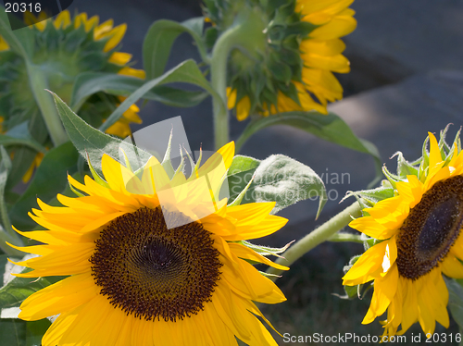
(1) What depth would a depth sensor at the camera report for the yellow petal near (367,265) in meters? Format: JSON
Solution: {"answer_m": 0.406}
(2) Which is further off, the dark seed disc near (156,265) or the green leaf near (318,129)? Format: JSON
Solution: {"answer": "green leaf"}
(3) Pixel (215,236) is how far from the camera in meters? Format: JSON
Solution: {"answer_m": 0.393}
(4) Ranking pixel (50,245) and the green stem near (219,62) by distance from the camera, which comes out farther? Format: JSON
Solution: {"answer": "green stem near (219,62)"}
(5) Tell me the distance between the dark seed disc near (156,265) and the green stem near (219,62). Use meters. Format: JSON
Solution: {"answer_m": 0.175}
